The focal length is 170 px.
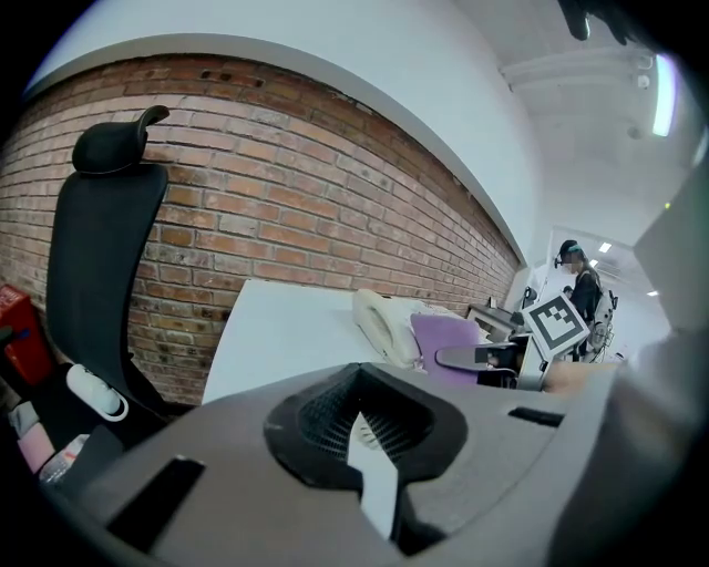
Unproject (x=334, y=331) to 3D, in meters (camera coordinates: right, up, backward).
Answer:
(-0.047, -0.107, -0.349)

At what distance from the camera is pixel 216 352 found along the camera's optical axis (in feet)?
0.61

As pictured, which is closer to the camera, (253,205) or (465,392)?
(465,392)

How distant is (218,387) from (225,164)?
0.55 m

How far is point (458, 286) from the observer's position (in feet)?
3.49

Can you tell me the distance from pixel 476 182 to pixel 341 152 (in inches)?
26.75

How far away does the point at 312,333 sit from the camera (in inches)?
12.46

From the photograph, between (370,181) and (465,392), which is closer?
(465,392)

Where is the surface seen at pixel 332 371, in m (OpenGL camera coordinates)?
(-0.014, -0.056, -0.096)

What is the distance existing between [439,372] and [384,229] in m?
0.57

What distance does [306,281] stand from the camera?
57.8 centimetres

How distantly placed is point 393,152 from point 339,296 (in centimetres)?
60.9

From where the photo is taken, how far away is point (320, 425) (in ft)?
0.21

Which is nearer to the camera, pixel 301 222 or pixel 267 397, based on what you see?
pixel 267 397

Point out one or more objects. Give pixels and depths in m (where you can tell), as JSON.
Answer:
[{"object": "person", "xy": [579, 291]}, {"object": "handset", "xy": [381, 322], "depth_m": 0.326}]

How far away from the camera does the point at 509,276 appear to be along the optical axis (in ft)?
5.49

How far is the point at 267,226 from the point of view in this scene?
466 mm

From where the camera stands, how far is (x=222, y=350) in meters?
0.20
